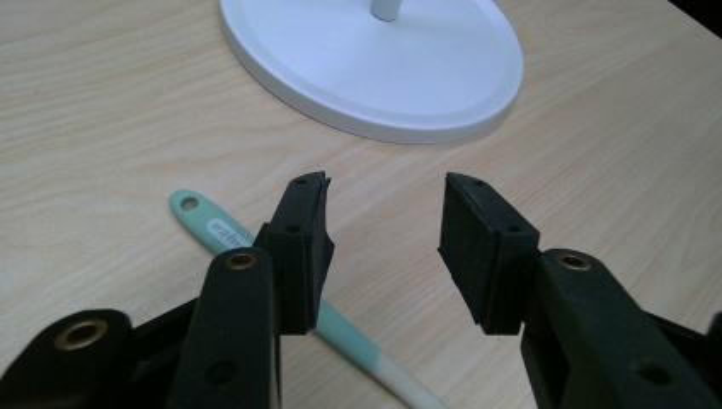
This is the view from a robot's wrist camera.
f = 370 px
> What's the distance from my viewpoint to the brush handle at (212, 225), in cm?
15.1 cm
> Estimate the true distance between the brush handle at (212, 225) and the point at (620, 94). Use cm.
32.2 cm
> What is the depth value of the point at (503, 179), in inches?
8.4 in
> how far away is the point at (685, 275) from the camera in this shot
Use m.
0.212 m
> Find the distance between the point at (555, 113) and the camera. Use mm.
261 mm
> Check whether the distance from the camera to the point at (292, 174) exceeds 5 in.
yes
